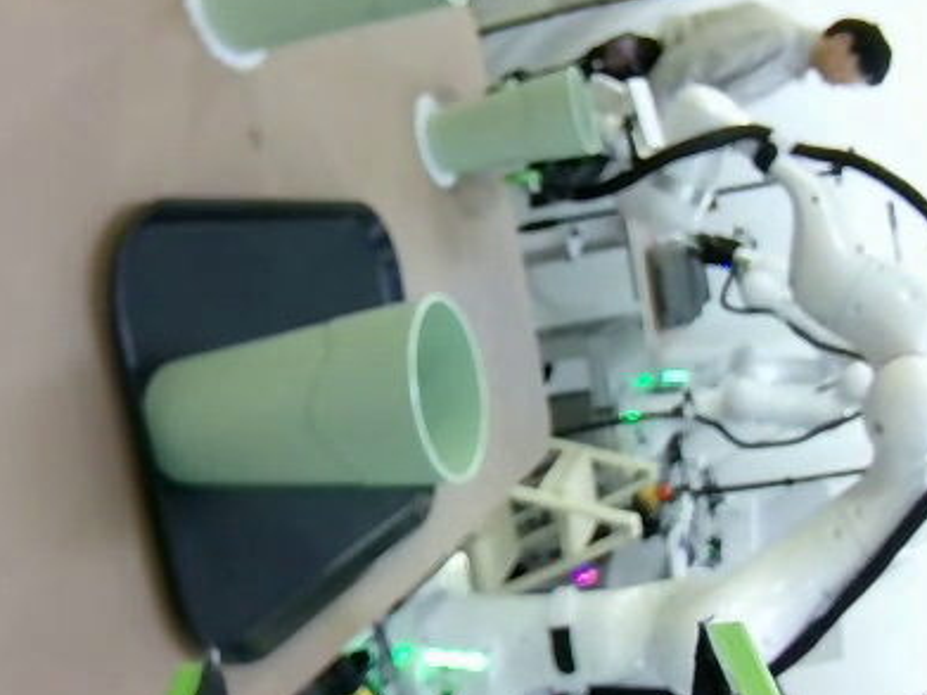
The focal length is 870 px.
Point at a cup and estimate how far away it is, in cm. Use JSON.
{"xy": [356, 399], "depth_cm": 36.7}
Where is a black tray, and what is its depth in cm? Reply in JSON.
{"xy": [209, 276], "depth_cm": 50.3}
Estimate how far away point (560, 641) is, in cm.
92.4
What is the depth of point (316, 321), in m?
0.604
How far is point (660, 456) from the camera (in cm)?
250.6
